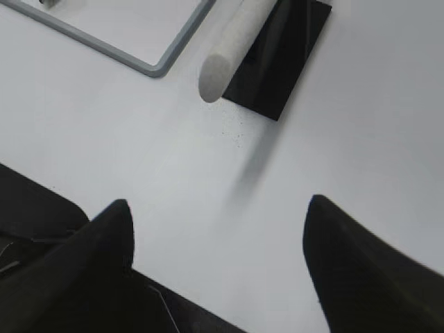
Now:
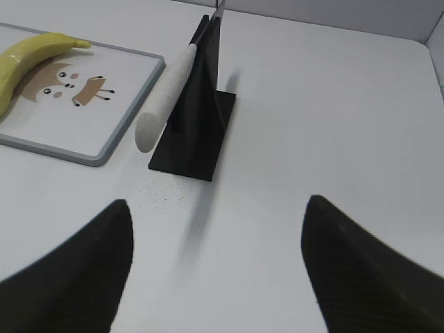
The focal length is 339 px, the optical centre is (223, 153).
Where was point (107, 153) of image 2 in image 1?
[166, 64]
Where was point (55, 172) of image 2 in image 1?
[111, 76]
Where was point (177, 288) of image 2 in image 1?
[220, 233]
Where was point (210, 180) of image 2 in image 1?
[276, 119]
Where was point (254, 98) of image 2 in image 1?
[356, 15]
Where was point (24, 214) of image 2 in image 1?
[77, 119]
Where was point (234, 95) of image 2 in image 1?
[329, 7]
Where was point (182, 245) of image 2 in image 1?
[233, 189]
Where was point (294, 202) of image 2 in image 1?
[370, 165]
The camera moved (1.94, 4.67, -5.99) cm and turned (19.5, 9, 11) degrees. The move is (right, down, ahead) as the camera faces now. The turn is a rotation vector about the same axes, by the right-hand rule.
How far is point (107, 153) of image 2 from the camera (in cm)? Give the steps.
Match in image 1: (166, 64)
Lens distortion: small
With the camera's turn undone = (166, 64) rotated by (-19.5, -9, -11) degrees = (106, 198)
Shift in y = 198 − 153 = 45 px
Pixels from centre = 198 − 153 = 45 px
Depth = (focal length × move down − pixels from centre × move ahead) ÷ shift = (339 × 4.67 − 45 × (-5.99)) ÷ 45 = (1583.13 − (-269.55)) ÷ 45 = 1852.68 ÷ 45 = 41.2 cm
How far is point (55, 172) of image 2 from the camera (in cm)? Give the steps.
Match in image 1: (111, 76)
Lens distortion: small
With the camera's turn undone = (111, 76) rotated by (-19.5, -9, -11) degrees = (47, 221)
Shift in y = 221 − 172 = 49 px
Pixels from centre = 221 − 153 = 68 px
Depth = (focal length × move down − pixels from centre × move ahead) ÷ shift = (339 × 4.67 − 68 × (-5.99)) ÷ 49 = (1583.13 − (-407.32)) ÷ 49 = 1990.45 ÷ 49 = 40.6 cm
